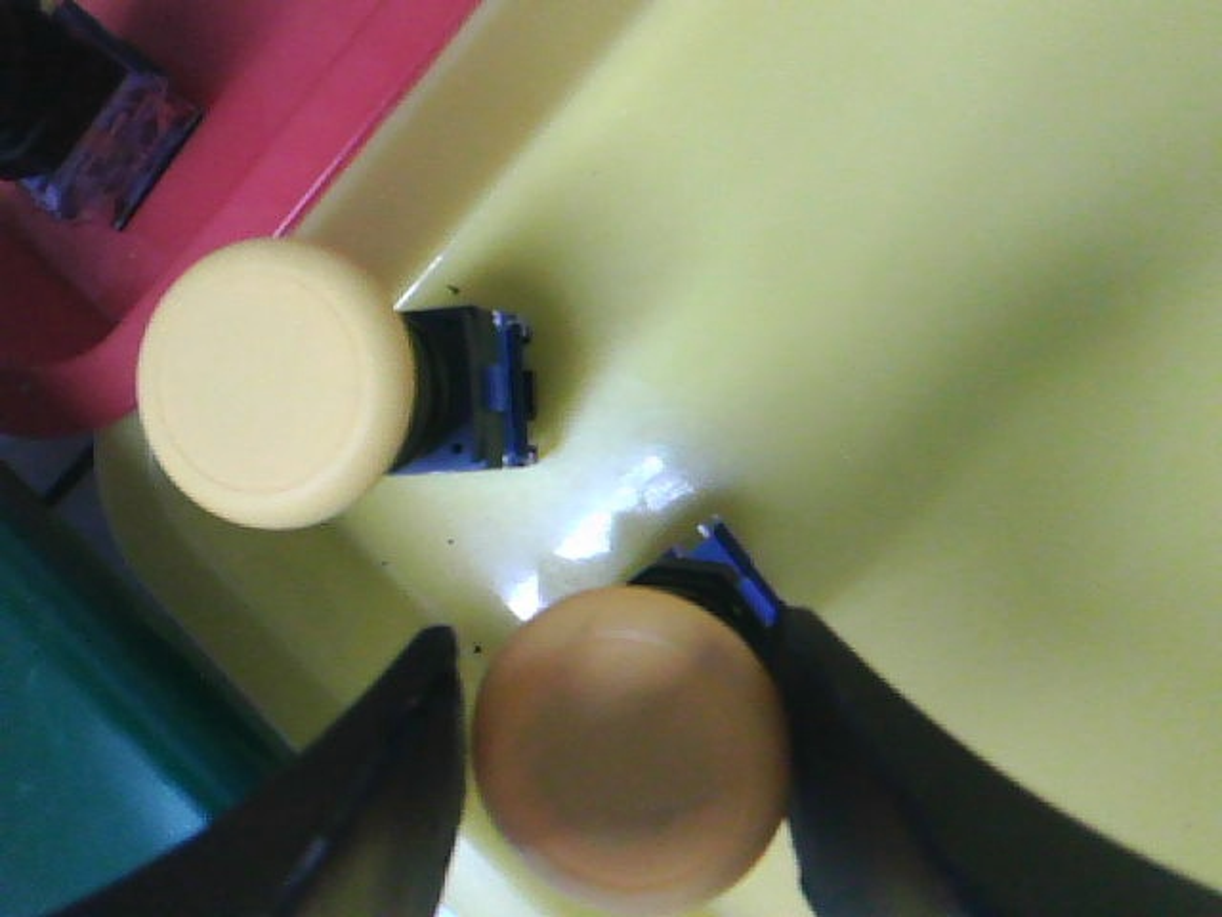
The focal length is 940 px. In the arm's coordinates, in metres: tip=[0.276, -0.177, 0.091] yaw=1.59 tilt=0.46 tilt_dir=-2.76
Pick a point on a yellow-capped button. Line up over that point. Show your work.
Yellow-capped button: pixel (631, 747)
Where the gripper would land: (629, 694)
Error right in the image ≈ 0.002 m
Error up in the image ≈ -0.003 m
Image right, in the arm's axes = (cos(yaw), sin(yaw)) = (cos(1.59), sin(1.59)) = (-0.019, 1.000)
Image up, in the arm's axes = (-sin(yaw), cos(yaw)) = (-1.000, -0.019)
Move = error right × image right + error up × image up = 0.002 × (-0.019, 1.000) + (-0.003) × (-1.000, -0.019) = (0.003, 0.002) m
Target = tip + move = (0.276, -0.177) + (0.003, 0.002) = (0.279, -0.175) m
Distance to move = √(0.003² + 0.002²) = 0.004 m
Lined up before the move (within 0.02 m)? 0.004 < 0.02, so yes
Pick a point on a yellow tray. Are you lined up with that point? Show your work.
Yellow tray: pixel (917, 287)
Where the gripper would land: (629, 694)
Error right in the image ≈ 0.046 m
Error up in the image ≈ 0.064 m
Image right, in the arm's axes = (cos(yaw), sin(yaw)) = (cos(1.59), sin(1.59)) = (-0.019, 1.000)
Image up, in the arm's axes = (-sin(yaw), cos(yaw)) = (-1.000, -0.019)
Move = error right × image right + error up × image up = 0.046 × (-0.019, 1.000) + 0.064 × (-1.000, -0.019) = (-0.065, 0.045) m
Target = tip + move = (0.276, -0.177) + (-0.065, 0.045) = (0.211, -0.132) m
Distance to move = √((-0.065)² + 0.045²) = 0.079 m
Lined up (within 0.02 m)? 0.079 ≥ 0.02, so no
